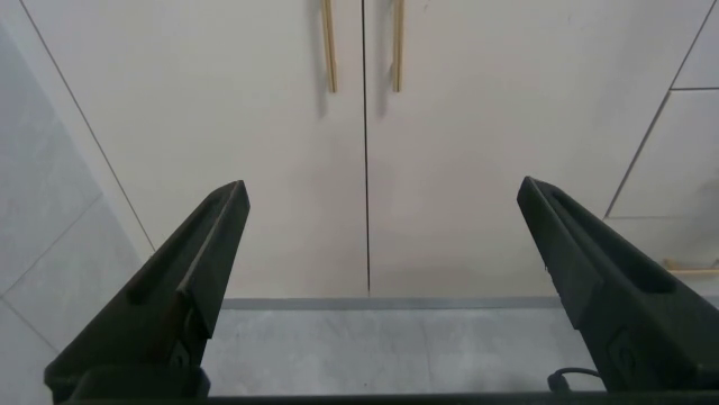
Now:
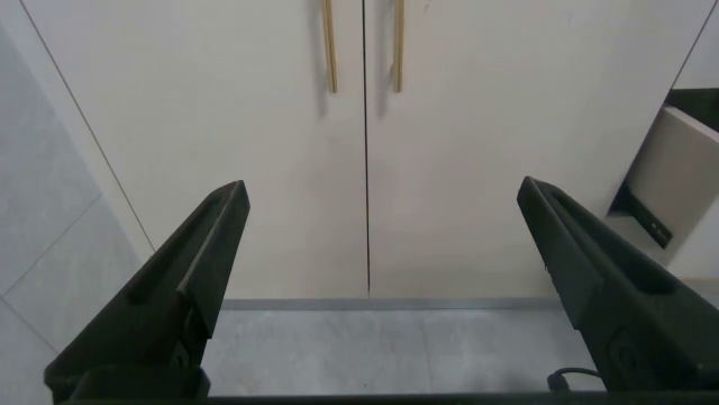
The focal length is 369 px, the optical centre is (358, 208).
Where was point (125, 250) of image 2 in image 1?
[125, 250]
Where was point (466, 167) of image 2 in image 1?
[466, 167]
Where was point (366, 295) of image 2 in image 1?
[366, 295]
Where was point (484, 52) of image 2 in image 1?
[484, 52]
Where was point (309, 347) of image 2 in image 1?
[309, 346]
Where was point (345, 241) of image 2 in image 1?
[345, 241]
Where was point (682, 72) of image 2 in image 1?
[681, 71]
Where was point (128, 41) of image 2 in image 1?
[127, 41]
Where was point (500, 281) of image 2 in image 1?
[500, 281]
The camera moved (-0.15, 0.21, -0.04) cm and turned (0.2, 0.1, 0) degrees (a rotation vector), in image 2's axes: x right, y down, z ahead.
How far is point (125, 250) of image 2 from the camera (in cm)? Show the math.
Same point in image 1: (125, 250)
Lens distortion: small
With the camera's turn undone = (125, 250) rotated by (-0.2, -0.1, 0) degrees = (124, 251)
Parallax in x = 124 - 125 = -1 px, too small to triangulate
Depth: about 63.5 cm
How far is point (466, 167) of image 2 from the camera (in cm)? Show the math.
Same point in image 1: (466, 167)
Lens distortion: small
With the camera's turn undone = (466, 167) rotated by (-0.2, -0.1, 0) degrees = (465, 168)
Parallax in x = 465 - 466 = -1 px, too small to triangulate
Depth: about 54.8 cm
